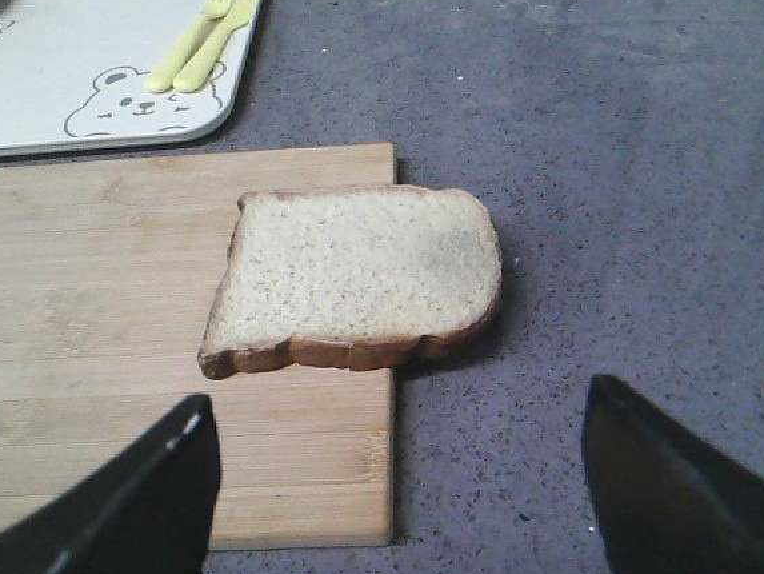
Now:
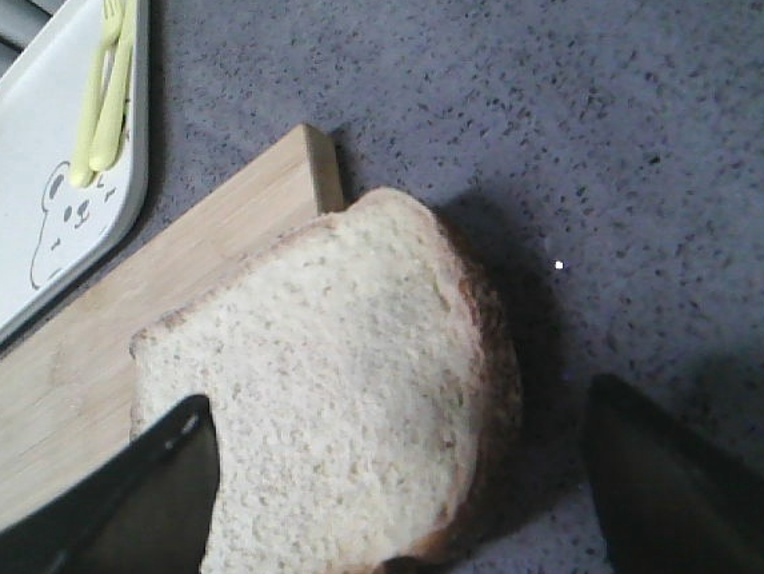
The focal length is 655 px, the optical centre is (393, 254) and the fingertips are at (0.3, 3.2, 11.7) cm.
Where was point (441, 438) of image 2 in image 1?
[467, 298]
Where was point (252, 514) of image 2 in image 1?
[333, 301]
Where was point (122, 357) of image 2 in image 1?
[193, 206]
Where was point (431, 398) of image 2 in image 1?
[466, 282]
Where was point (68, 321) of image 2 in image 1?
[132, 167]
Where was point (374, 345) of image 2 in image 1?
[437, 252]
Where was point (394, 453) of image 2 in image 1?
[438, 297]
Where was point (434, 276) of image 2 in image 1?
[480, 237]
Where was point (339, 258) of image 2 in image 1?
[423, 209]
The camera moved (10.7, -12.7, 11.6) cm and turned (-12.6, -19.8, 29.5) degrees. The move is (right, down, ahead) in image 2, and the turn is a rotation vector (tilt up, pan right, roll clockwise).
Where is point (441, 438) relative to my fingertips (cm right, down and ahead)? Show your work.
Same point in image 1: (467, 298)
Lens distortion: small
With the camera's turn undone = (467, 298) rotated by (12.6, 19.8, -29.5) degrees = (684, 44)
Parallax in y = 44 - 438 = -394 px
Pixels from centre = 44 - 254 = -210 px
Depth = (focal length * move down - pixels from centre * move ahead) / parallax = (655 * (-12.7) - (-210) * 11.6) / (-394) = (-8318.5 - (-2436)) / (-394) = -5882.5 / (-394) = 14.9 cm
Right of the camera = (x - centre x) * depth / focal length = (441 - 393) * 14.9 / 655 = 1.1 cm
Down from the camera = (y - centre y) * depth / focal length = (438 - 254) * 14.9 / 655 = 4.2 cm
Offset = (right, down, depth) - fingertips = (1.1, 4.2, 14.9) - (0.3, 3.2, 11.7) = (0.8, 1.0, 3.2) cm
Between the fingers? no
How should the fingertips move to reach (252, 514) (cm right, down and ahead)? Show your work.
Same point in image 1: (333, 301)
Lens distortion: small
With the camera's turn undone = (333, 301) rotated by (12.6, 19.8, -29.5) degrees = (549, 125)
Parallax in y = 125 - 514 = -389 px
Pixels from centre = 125 - 254 = -129 px
Depth = (focal length * move down - pixels from centre * move ahead) / parallax = (655 * (-12.7) - (-129) * 11.6) / (-389) = (-8318.5 - (-1496.4)) / (-389) = -6822.1 / (-389) = 17.5 cm
Right of the camera = (x - centre x) * depth / focal length = (252 - 393) * 17.5 / 655 = -3.8 cm
Down from the camera = (y - centre y) * depth / focal length = (514 - 254) * 17.5 / 655 = 6.9 cm
Offset = (right, down, depth) - fingertips = (-3.8, 6.9, 17.5) - (0.3, 3.2, 11.7) = (-4.1, 3.7, 5.8) cm
Between the fingers? no
